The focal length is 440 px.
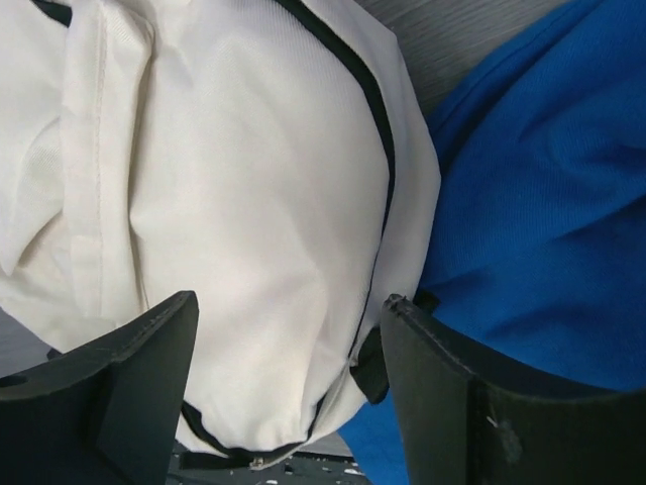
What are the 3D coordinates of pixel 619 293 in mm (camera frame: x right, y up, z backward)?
(126, -22, -193)

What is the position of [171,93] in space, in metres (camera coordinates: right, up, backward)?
(-0.074, 0.072, -0.207)

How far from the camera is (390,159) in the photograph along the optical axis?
0.187 meters

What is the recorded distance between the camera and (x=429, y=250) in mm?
239

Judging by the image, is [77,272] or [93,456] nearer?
[93,456]

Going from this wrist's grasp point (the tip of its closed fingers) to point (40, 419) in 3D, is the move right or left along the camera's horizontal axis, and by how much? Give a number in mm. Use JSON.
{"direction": "left", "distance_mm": 24}

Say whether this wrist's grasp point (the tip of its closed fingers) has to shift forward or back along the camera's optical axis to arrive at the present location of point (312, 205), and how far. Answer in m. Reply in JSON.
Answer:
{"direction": "forward", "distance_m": 0.047}

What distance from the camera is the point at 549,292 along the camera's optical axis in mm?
218

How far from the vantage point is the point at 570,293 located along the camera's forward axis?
0.211 meters

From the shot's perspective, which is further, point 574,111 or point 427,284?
point 427,284

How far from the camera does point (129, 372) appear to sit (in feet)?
0.278

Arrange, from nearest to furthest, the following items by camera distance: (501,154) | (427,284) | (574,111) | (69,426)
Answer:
(69,426) < (574,111) < (501,154) < (427,284)

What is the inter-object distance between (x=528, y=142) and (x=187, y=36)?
0.167 meters

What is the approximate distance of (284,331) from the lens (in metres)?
0.229

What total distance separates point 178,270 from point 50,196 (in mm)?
92

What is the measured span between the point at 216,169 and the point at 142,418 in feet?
0.473

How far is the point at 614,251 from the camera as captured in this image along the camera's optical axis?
0.644 ft

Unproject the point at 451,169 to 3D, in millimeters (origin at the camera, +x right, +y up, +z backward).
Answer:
(65, 37, -227)

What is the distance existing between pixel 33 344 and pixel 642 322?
0.633m

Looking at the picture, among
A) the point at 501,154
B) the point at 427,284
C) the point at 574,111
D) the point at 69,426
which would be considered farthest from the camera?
the point at 427,284

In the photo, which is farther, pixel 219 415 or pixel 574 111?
pixel 219 415

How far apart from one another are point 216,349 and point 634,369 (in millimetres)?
209

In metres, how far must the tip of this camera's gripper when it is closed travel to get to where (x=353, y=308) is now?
0.060

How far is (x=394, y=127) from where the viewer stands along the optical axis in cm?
18.2

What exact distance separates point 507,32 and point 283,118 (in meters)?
0.126

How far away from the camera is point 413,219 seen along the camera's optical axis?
205 millimetres

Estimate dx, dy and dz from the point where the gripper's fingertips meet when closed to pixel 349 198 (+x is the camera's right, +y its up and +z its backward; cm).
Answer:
(2.4, 3.9, -3.9)
